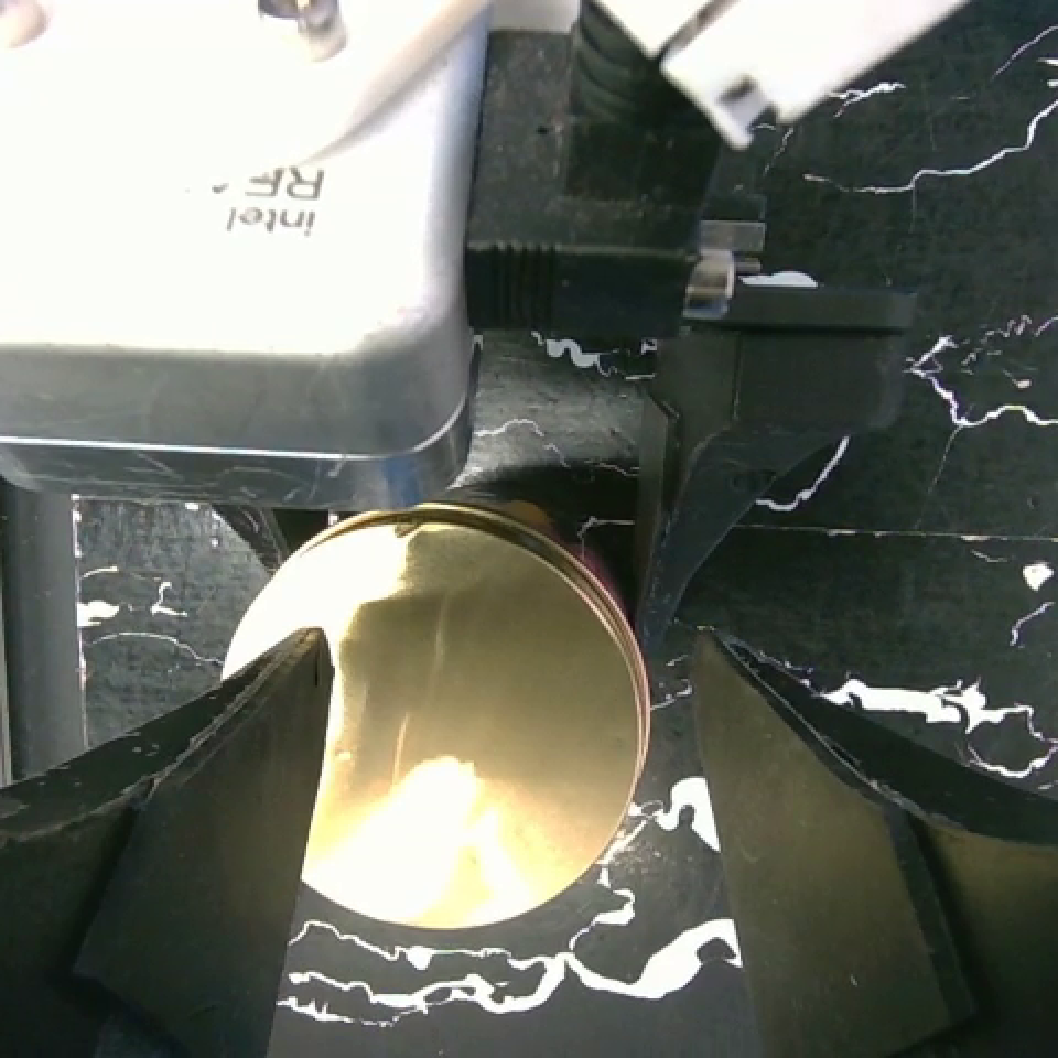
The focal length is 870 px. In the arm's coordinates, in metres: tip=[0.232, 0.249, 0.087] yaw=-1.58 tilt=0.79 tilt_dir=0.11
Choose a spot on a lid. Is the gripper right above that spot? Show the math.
Lid: pixel (466, 750)
Going straight down, the gripper lands at: (516, 639)
Error right in the image ≈ -0.010 m
Error up in the image ≈ -0.021 m
Image right, in the arm's axes = (cos(yaw), sin(yaw)) = (cos(-1.58), sin(-1.58)) = (-0.009, -1.000)
Image up, in the arm's axes = (-sin(yaw), cos(yaw)) = (1.000, -0.009)
Move = error right × image right + error up × image up = -0.010 × (-0.009, -1.000) + (-0.021) × (1.000, -0.009) = (-0.021, 0.010) m
Target = tip + move = (0.232, 0.249) + (-0.021, 0.010) = (0.211, 0.259) m
Distance to move = √((-0.021)² + 0.010²) = 0.023 m
Lined up (within 0.02 m)? 0.023 ≥ 0.02, so no
